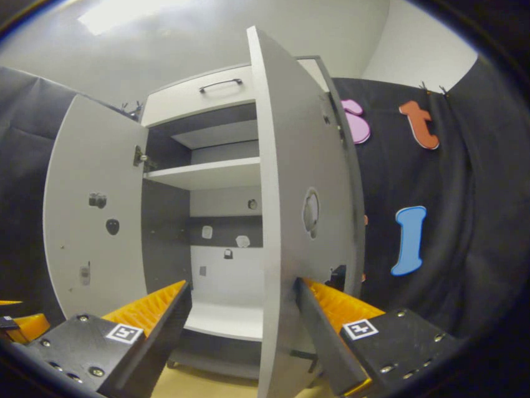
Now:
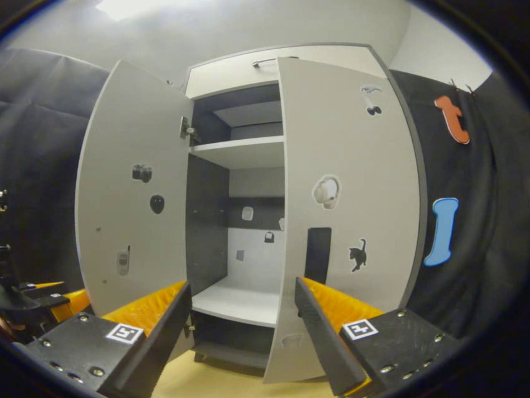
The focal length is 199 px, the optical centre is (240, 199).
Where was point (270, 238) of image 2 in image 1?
[229, 255]
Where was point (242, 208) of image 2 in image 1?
[201, 227]
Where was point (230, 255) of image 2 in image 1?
[194, 271]
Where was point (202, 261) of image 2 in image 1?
[164, 276]
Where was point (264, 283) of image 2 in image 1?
[228, 297]
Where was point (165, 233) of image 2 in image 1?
[122, 252]
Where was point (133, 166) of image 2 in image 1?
[89, 195]
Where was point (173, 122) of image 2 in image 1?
[125, 152]
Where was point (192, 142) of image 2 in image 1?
[146, 168]
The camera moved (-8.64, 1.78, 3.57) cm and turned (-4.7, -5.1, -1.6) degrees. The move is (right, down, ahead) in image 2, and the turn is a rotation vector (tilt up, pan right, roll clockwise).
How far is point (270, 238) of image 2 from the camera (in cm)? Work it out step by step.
Match in image 1: (229, 255)
Lens distortion: too large to triangulate
Depth ≈ 69.8 cm
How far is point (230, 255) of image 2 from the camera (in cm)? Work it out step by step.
Match in image 1: (194, 271)
Lens distortion: too large to triangulate
Depth ≈ 74.0 cm
